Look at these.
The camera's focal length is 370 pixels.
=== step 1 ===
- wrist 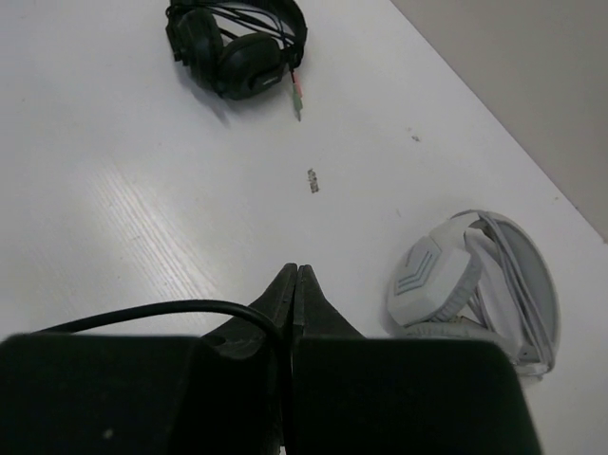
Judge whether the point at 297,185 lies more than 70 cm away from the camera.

Nope

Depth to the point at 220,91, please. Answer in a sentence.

The range from the camera to the point at 220,91 is 42.7 cm.

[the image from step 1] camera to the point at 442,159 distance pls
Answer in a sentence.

Relative to the camera, the point at 442,159 sits at a depth of 51.4 cm.

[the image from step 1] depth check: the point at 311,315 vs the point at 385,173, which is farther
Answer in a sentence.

Given the point at 311,315 and the point at 385,173, the farther one from the lens is the point at 385,173.

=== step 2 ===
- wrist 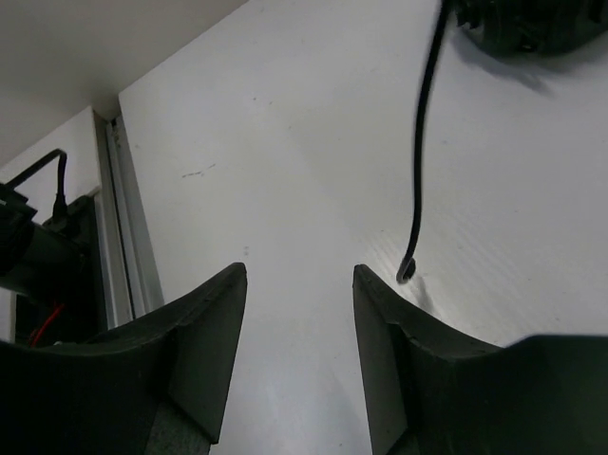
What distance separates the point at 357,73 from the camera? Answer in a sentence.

The point at 357,73 has a depth from the camera of 36.6 cm.

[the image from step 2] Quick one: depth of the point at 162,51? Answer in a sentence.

The distance from the camera to the point at 162,51 comes out to 53.6 cm.

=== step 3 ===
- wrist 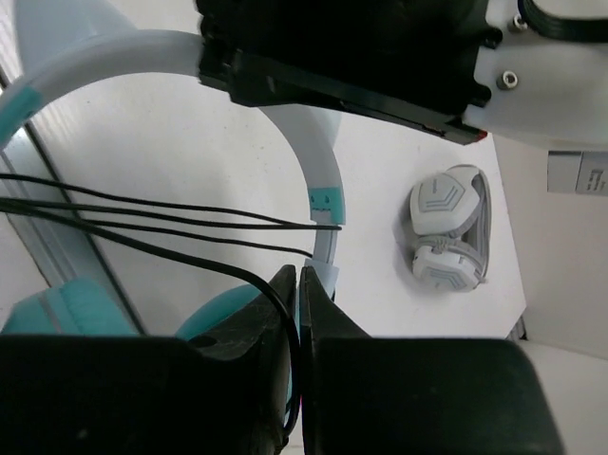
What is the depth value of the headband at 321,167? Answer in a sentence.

Seen from the camera, the headband at 321,167 lies at a depth of 21.6 cm.

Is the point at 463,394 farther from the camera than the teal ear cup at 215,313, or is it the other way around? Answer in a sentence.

As for the point at 463,394 and the teal ear cup at 215,313, the farther away is the teal ear cup at 215,313.

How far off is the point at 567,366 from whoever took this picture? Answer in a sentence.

In camera coordinates, the point at 567,366 has a depth of 77.8 cm.

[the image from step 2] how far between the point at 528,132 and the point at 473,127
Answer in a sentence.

Going straight from the point at 528,132 to the point at 473,127 covers 3.8 cm.

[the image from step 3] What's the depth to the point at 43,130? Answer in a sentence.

The point at 43,130 lies at roughly 27.8 cm from the camera.

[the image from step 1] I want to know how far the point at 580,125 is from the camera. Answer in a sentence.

The camera is separated from the point at 580,125 by 47.8 cm.

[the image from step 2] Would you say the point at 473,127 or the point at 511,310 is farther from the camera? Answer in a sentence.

Between the point at 473,127 and the point at 511,310, the one lying at greater depth is the point at 473,127.

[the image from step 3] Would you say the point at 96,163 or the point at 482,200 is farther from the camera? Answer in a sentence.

Of the point at 96,163 and the point at 482,200, the one with the larger depth is the point at 482,200.

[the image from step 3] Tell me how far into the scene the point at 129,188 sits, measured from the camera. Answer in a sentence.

The depth at the point at 129,188 is 31.6 cm.

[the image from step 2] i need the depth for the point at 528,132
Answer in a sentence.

The point at 528,132 sits 26.4 cm from the camera.

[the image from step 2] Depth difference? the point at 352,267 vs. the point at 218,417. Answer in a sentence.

Depth-wise, the point at 352,267 exceeds the point at 218,417 by 15.5 cm.

